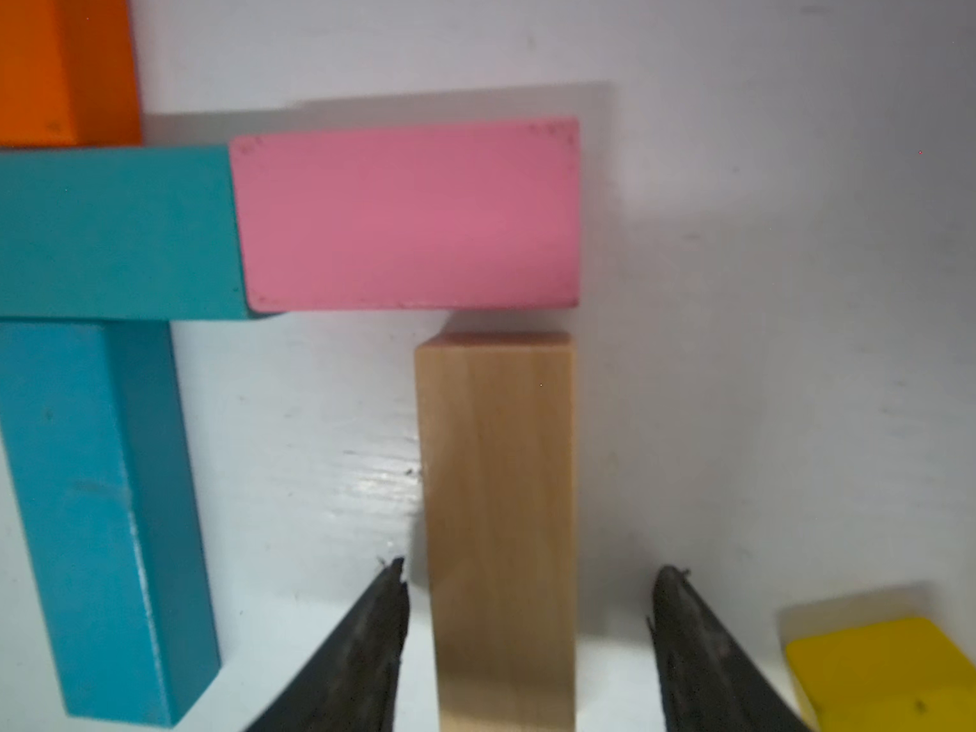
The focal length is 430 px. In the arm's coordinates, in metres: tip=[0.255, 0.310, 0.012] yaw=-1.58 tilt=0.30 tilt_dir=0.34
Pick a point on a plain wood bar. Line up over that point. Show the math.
Plain wood bar: at (497, 495)
Going straight down, the gripper lands at: (539, 595)
Offset right in the picture ≈ -0.008 m
Offset up in the picture ≈ 0.026 m
Picture right, in the arm's axes = (cos(yaw), sin(yaw)) = (cos(-1.58), sin(-1.58)) = (-0.009, -1.000)
Picture up, in the arm's axes = (-sin(yaw), cos(yaw)) = (1.000, -0.009)
Move = offset right × picture right + offset up × picture up = -0.008 × (-0.009, -1.000) + 0.026 × (1.000, -0.009) = (0.026, 0.008) m
Target = tip + move = (0.255, 0.310) + (0.026, 0.008) = (0.281, 0.318) m
Length of the move = √(0.026² + 0.008²) = 0.027 m
Lined up already (within 0.02 m)? 0.027 ≥ 0.02, so no
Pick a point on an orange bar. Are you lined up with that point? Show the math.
Orange bar: at (27, 51)
Going straight down, the gripper lands at: (539, 595)
Offset right in the picture ≈ -0.090 m
Offset up in the picture ≈ 0.100 m
Picture right, in the arm's axes = (cos(yaw), sin(yaw)) = (cos(-1.58), sin(-1.58)) = (-0.009, -1.000)
Picture up, in the arm's axes = (-sin(yaw), cos(yaw)) = (1.000, -0.009)
Move = offset right × picture right + offset up × picture up = -0.090 × (-0.009, -1.000) + 0.100 × (1.000, -0.009) = (0.101, 0.089) m
Target = tip + move = (0.255, 0.310) + (0.101, 0.089) = (0.356, 0.399) m
Length of the move = √(0.101² + 0.089²) = 0.135 m
Lined up (within 0.02 m)? 0.135 ≥ 0.02, so no
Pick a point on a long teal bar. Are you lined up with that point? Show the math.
Long teal bar: at (96, 509)
Going straight down, the gripper lands at: (539, 595)
Offset right in the picture ≈ -0.095 m
Offset up in the picture ≈ 0.018 m
Picture right, in the arm's axes = (cos(yaw), sin(yaw)) = (cos(-1.58), sin(-1.58)) = (-0.009, -1.000)
Picture up, in the arm's axes = (-sin(yaw), cos(yaw)) = (1.000, -0.009)
Move = offset right × picture right + offset up × picture up = -0.095 × (-0.009, -1.000) + 0.018 × (1.000, -0.009) = (0.019, 0.095) m
Target = tip + move = (0.255, 0.310) + (0.019, 0.095) = (0.274, 0.405) m
Length of the move = √(0.019² + 0.095²) = 0.097 m
Lined up (within 0.02 m)? 0.097 ≥ 0.02, so no
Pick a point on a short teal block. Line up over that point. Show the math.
Short teal block: at (96, 229)
Going straight down, the gripper lands at: (539, 595)
Offset right in the picture ≈ -0.082 m
Offset up in the picture ≈ 0.072 m
Picture right, in the arm's axes = (cos(yaw), sin(yaw)) = (cos(-1.58), sin(-1.58)) = (-0.009, -1.000)
Picture up, in the arm's axes = (-sin(yaw), cos(yaw)) = (1.000, -0.009)
Move = offset right × picture right + offset up × picture up = -0.082 × (-0.009, -1.000) + 0.072 × (1.000, -0.009) = (0.073, 0.081) m
Target = tip + move = (0.255, 0.310) + (0.073, 0.081) = (0.328, 0.391) m
Length of the move = √(0.073² + 0.081²) = 0.109 m
Lined up already (within 0.02 m)? 0.109 ≥ 0.02, so no
